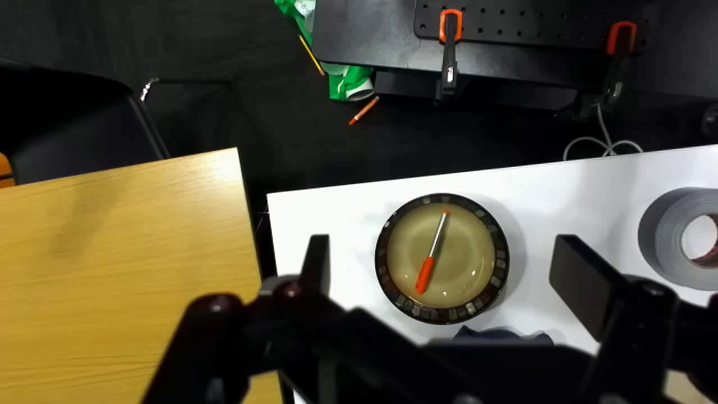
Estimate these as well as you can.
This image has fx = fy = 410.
> In the real world, how wide is the bowl at pixel column 468, row 252?
A. 199 mm B. 598 mm C. 345 mm
A. 199 mm
> Need depth of the duct tape roll at pixel column 670, row 241 from the camera.
A. 321 mm B. 582 mm
B. 582 mm
> Estimate depth: the bowl at pixel column 468, row 252.
A. 660 mm B. 952 mm
A. 660 mm
